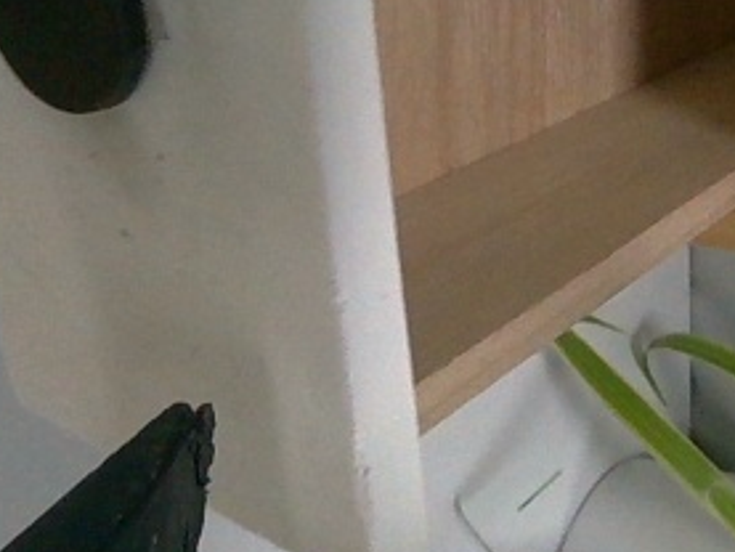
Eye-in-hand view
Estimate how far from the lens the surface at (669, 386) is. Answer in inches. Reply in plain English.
Relative to the camera, the surface at (669, 386) sits at a depth of 23.3in.
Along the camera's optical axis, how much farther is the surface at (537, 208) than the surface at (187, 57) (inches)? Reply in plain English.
The distance from the camera to the surface at (537, 208) minus the distance to the surface at (187, 57) comes out to 3.8in.
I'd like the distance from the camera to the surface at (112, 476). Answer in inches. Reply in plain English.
The surface at (112, 476) sits 3.6in from the camera.
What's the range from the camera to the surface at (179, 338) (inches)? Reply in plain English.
From the look of it, the surface at (179, 338) is 5.1in from the camera.
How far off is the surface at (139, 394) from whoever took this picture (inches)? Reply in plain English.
The distance between the lens and the surface at (139, 394) is 5.6in.
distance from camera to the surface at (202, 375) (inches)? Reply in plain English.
Relative to the camera, the surface at (202, 375) sits at a depth of 5.1in.
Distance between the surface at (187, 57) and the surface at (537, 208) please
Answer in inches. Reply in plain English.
The distance of the surface at (187, 57) from the surface at (537, 208) is about 4.3in.
